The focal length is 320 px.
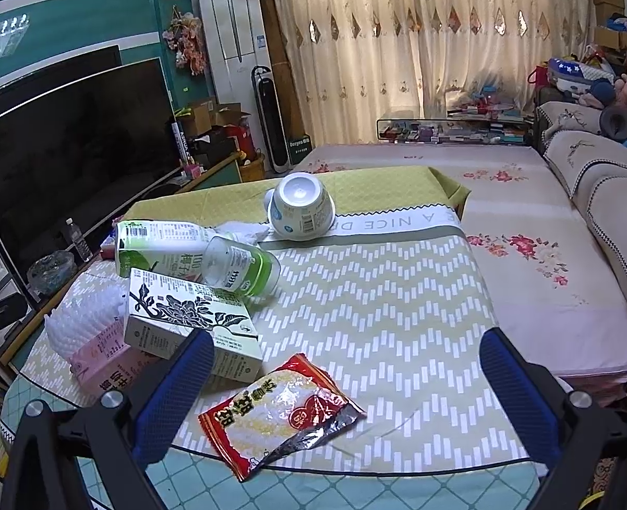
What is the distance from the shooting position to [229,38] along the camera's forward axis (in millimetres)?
2167

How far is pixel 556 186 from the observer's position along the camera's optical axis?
1.399m

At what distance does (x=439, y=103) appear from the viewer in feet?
8.120

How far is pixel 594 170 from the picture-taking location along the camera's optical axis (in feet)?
3.232

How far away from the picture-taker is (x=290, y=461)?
0.641 feet

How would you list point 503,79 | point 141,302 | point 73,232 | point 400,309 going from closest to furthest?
point 141,302
point 400,309
point 73,232
point 503,79

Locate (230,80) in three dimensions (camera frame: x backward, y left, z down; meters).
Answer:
(-2.368, 0.733, -1.454)

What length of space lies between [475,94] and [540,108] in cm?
84.0

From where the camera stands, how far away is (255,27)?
216.7 centimetres

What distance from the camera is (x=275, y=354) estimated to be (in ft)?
0.925

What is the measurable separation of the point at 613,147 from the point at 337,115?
233.7cm

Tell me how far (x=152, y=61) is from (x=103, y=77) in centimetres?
40.4

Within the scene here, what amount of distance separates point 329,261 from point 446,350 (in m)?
0.178

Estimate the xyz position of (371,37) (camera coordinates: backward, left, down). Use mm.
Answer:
(-2302, -459, -1898)

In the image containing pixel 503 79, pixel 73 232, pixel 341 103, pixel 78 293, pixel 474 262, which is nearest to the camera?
pixel 474 262

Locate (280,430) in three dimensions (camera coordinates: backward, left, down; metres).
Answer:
(-0.214, 0.027, 0.131)

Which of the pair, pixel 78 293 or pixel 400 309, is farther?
pixel 78 293

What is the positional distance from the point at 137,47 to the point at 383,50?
204.5 cm

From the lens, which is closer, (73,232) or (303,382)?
(303,382)

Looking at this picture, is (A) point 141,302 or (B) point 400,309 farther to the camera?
(B) point 400,309

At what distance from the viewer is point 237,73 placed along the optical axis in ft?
7.691

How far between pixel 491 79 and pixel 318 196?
8.783 feet

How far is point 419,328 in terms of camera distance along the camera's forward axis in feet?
0.894
